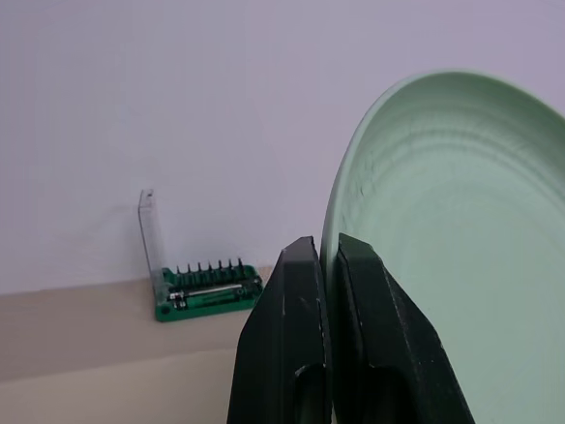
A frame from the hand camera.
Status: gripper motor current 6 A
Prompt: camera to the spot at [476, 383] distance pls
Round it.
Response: 12 cm

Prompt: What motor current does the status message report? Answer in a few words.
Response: 6 A

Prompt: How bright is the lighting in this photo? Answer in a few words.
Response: Fairly dim

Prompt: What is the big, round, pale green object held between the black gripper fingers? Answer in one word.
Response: Plate

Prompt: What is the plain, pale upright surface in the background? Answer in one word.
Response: Wall

